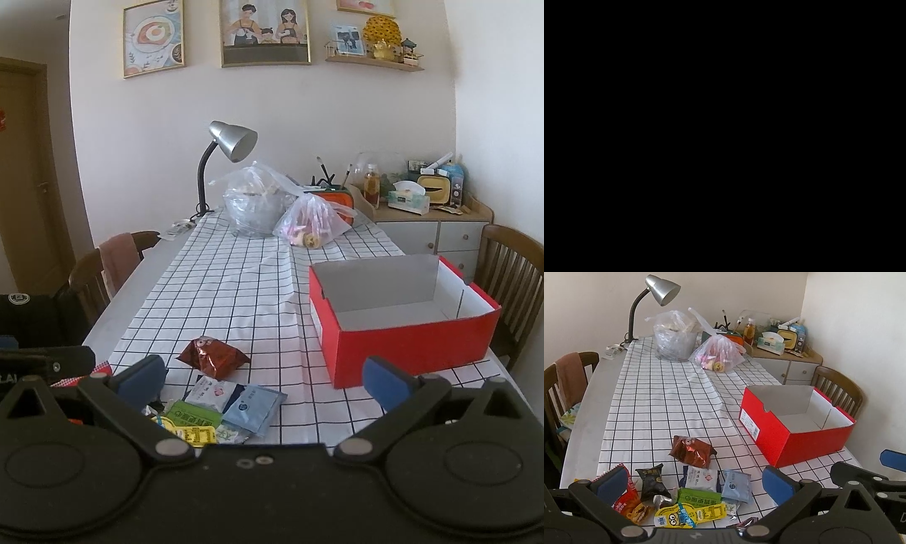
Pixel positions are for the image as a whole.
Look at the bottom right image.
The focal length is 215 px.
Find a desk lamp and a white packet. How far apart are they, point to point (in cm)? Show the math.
Desk lamp: pixel (658, 297), depth ≈ 87.9 cm
White packet: pixel (701, 478), depth ≈ 40.4 cm
Offset in the image plane ≈ 69.7 cm
Depth offset = 87.9 − 40.4 = 47.5 cm
Straight-line distance = √(offset in the image plane² + depth offset²) = √(69.7² + 47.5²) = 84.3 cm
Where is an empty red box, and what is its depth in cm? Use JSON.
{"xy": [798, 438], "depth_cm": 41.5}
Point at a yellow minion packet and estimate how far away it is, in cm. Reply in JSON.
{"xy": [689, 515], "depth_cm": 32.4}
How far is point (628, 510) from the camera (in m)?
0.30
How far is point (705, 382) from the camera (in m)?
0.79
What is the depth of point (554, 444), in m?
0.80
